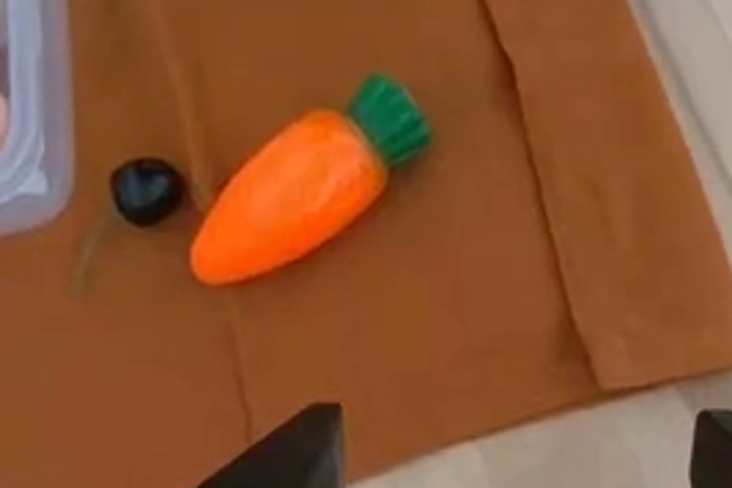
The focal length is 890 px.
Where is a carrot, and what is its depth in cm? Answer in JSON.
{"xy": [308, 182], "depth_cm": 29.5}
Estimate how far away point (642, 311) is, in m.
0.299
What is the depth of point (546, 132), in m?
0.320
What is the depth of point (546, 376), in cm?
30.0
